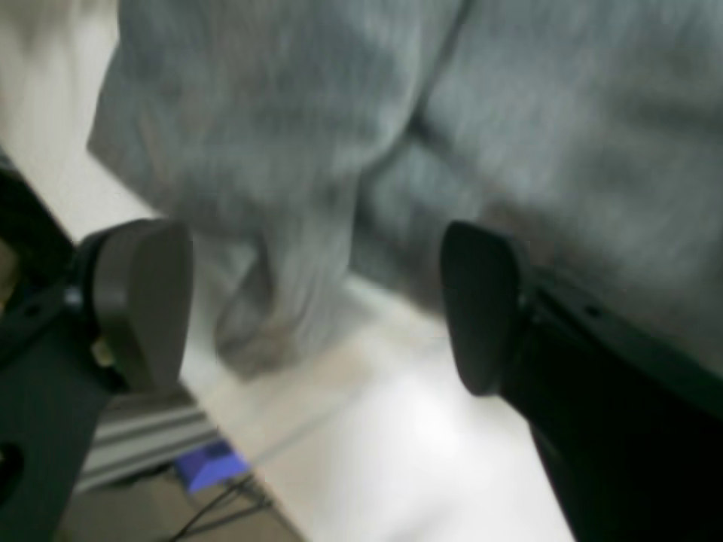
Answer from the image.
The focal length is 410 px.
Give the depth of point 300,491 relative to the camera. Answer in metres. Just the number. 0.197
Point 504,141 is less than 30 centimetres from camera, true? Yes.
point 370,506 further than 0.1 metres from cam Yes.
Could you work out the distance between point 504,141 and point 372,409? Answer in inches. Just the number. 4.8
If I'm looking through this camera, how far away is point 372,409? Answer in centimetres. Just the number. 18.6
